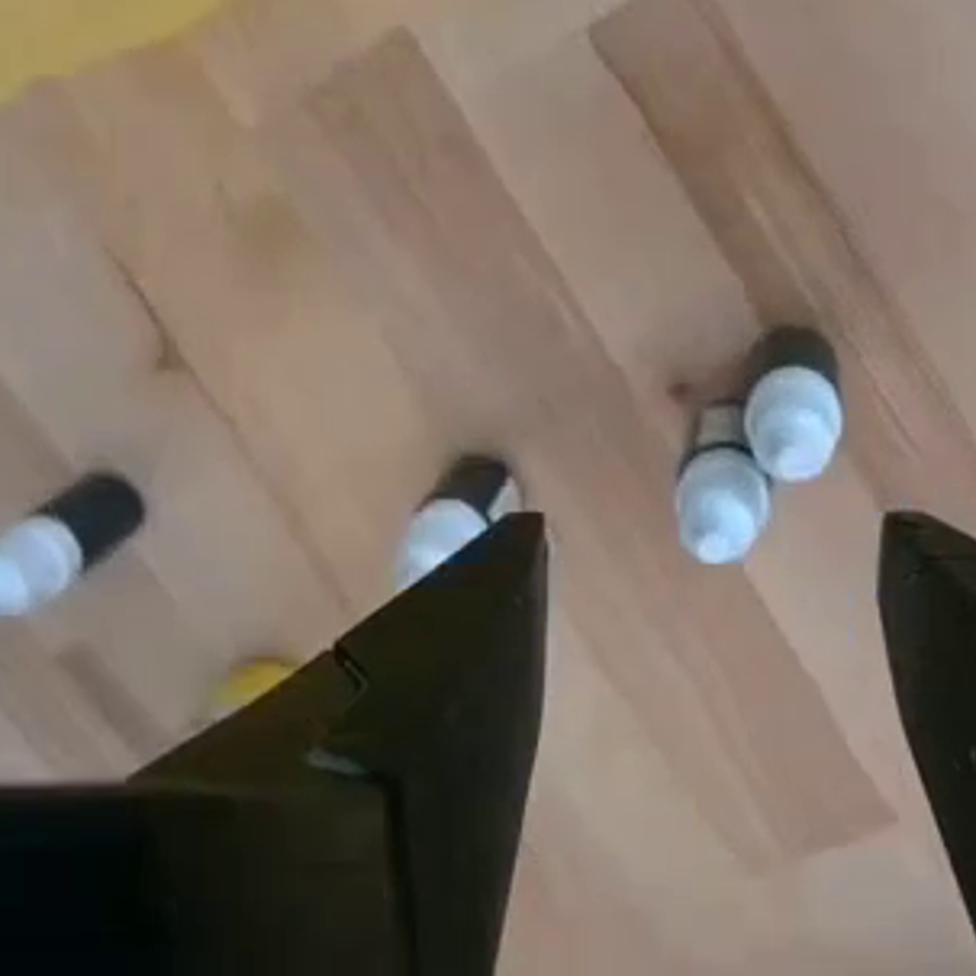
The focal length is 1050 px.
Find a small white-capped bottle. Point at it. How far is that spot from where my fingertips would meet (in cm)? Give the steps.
Where the fingertips would meet: pixel (737, 573), depth: about 10.9 cm
Small white-capped bottle: pixel (794, 394), depth: about 18.9 cm
Forward = object depth - fingertip depth = 18.9 - 10.9 = 8.0 cm
Right of the fingertips: about 1.8 cm
Down from the fingertips: about -1.9 cm
Straight-line distance = sqrt(forward^2 + right^2 + down^2) = sqrt(8.0^2 + 1.8^2 + (-1.9)^2) = 8.4 cm
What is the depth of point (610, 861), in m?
0.274
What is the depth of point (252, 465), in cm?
24.9
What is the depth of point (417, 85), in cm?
21.2
